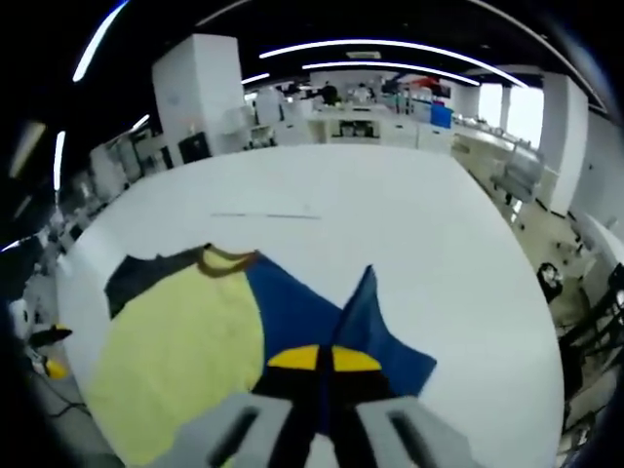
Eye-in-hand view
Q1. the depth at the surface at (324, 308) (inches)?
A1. About 9.8 inches.

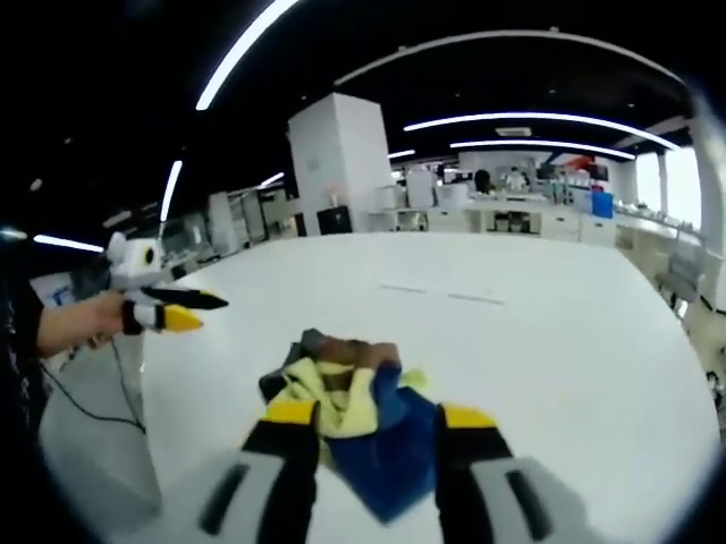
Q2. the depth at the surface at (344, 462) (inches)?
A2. About 6.6 inches.

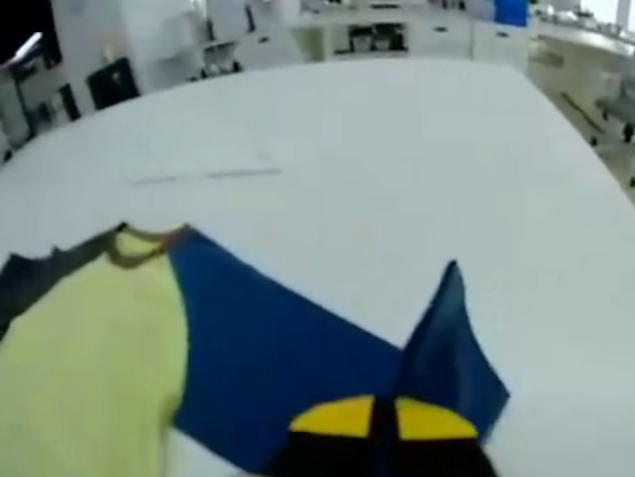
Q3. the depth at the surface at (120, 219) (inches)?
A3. About 16.9 inches.

